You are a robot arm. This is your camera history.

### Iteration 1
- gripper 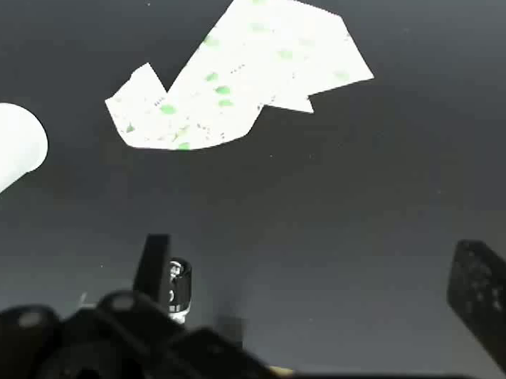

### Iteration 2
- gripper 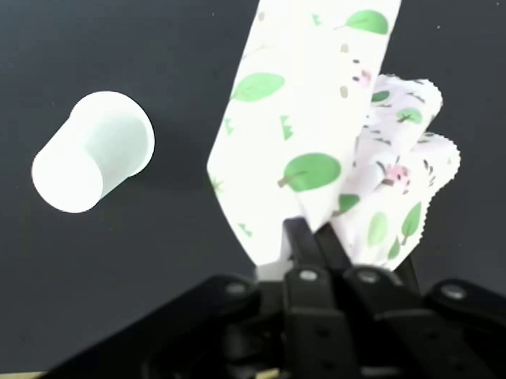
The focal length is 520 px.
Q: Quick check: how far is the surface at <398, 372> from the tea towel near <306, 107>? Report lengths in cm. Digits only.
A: 10.2
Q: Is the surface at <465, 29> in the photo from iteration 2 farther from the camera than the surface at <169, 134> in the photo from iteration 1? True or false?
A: False
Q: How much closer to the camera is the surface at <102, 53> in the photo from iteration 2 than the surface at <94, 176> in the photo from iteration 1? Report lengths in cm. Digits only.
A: 15.5
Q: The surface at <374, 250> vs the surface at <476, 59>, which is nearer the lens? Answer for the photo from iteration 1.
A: surface at <476, 59>
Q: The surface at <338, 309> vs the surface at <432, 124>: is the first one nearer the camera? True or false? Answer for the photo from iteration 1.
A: False
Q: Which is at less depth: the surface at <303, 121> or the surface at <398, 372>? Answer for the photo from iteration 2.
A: surface at <398, 372>
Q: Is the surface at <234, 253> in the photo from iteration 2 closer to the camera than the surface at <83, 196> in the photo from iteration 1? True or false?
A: True
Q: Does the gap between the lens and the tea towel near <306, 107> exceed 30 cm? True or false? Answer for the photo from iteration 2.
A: False
